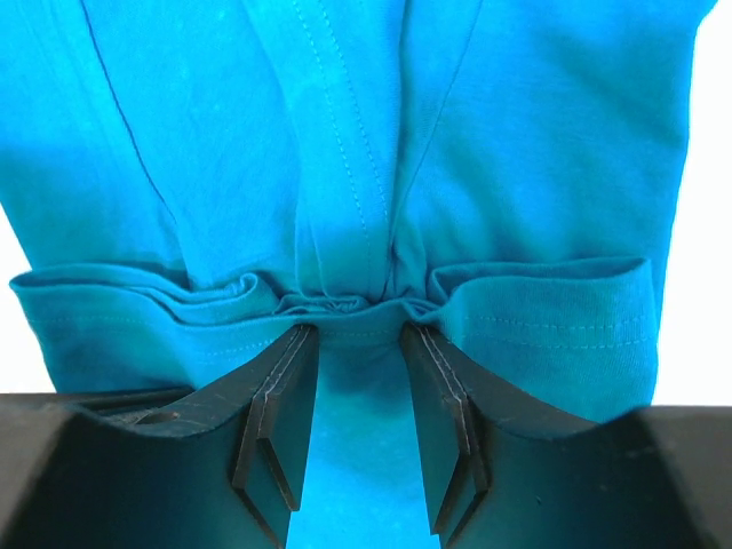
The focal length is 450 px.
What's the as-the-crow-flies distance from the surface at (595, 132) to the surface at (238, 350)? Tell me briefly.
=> 5.0 in or so.
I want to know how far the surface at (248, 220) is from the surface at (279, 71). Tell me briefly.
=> My estimate is 1.7 in.
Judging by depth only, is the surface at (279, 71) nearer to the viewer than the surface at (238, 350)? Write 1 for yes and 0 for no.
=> 1
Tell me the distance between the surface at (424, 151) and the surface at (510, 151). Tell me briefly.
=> About 0.9 in, straight-line.
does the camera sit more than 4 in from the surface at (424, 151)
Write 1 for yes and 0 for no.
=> 1
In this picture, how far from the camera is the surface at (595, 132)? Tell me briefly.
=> Looks like 4.8 in.
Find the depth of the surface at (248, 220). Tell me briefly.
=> The surface at (248, 220) sits about 5.5 in away.
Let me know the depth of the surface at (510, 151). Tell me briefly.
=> It's 4.9 in away.
